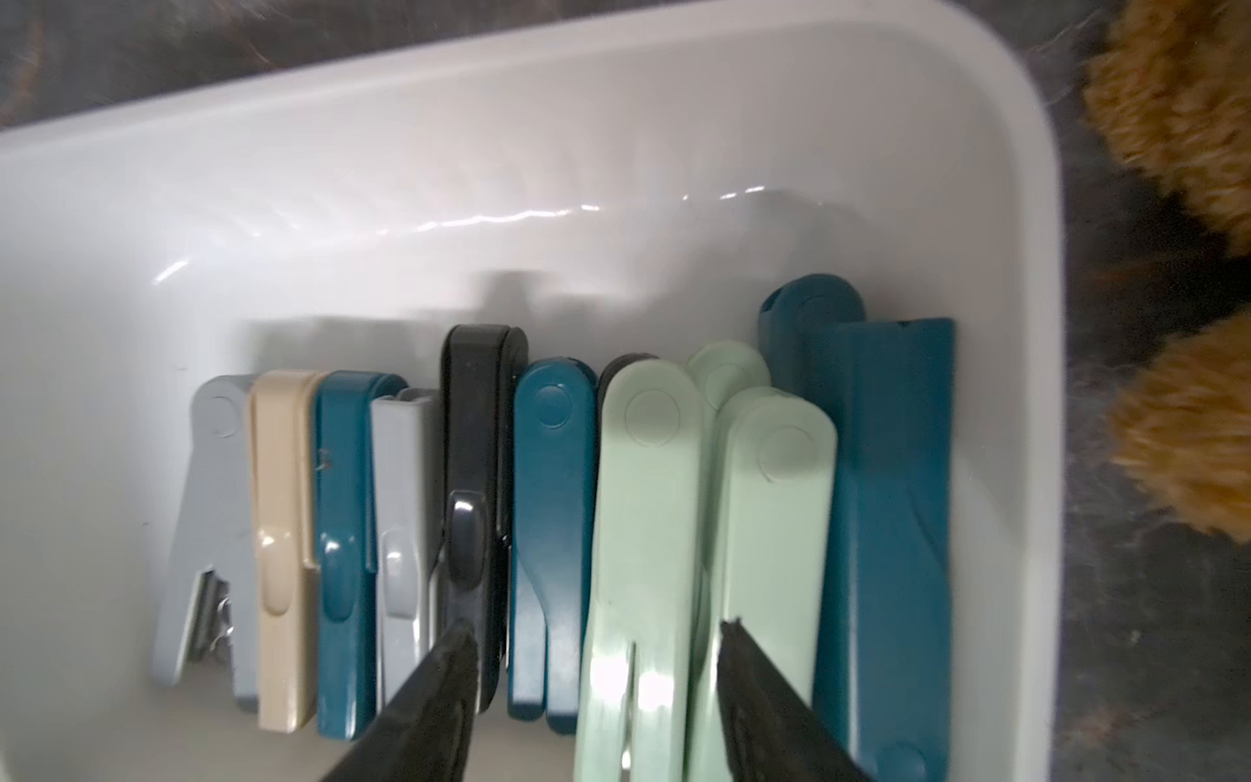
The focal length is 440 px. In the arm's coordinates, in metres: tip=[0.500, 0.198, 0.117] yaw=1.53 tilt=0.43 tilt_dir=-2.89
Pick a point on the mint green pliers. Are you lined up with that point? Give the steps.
Mint green pliers: at (642, 507)
Spot straight below the gripper: (623, 555)
Offset right in the picture ~ 0.006 m
Offset up in the picture ~ 0.015 m
Picture right, in the arm's axes = (cos(yaw), sin(yaw)) = (cos(1.53), sin(1.53)) = (0.041, 0.999)
Picture up, in the arm's axes = (-sin(yaw), cos(yaw)) = (-0.999, 0.041)
Move = offset right * picture right + offset up * picture up = 0.006 * (0.041, 0.999) + 0.015 * (-0.999, 0.041) = (-0.015, 0.007) m
New position = tip + move = (0.500, 0.198) + (-0.015, 0.007) = (0.485, 0.205) m
Length of the move = sqrt((-0.015)**2 + 0.007**2) = 0.017 m
Lined up (within 0.02 m)? 0.017 < 0.02, so yes
